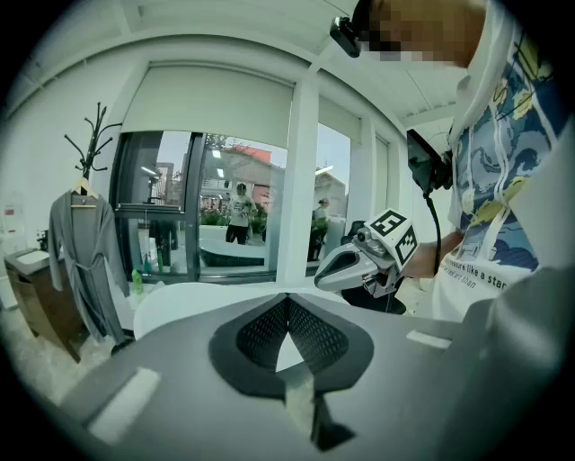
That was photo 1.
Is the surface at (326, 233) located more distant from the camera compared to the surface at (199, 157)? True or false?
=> True.
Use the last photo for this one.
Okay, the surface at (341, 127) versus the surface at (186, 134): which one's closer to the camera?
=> The surface at (186, 134).
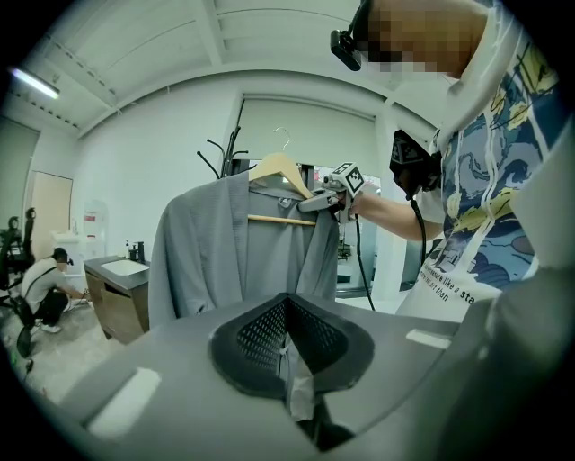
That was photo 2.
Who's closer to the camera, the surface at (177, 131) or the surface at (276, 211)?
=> The surface at (276, 211).
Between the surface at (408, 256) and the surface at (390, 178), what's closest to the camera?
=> The surface at (390, 178).
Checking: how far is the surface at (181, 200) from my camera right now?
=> 225 mm.
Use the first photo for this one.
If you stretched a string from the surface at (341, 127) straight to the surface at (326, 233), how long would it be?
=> 1264 mm.
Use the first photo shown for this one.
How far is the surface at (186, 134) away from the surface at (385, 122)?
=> 2423 mm.
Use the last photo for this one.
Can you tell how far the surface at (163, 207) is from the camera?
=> 923 mm.
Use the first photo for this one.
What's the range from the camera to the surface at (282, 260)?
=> 1140 mm.
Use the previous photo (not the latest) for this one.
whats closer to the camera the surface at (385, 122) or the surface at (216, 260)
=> The surface at (216, 260).
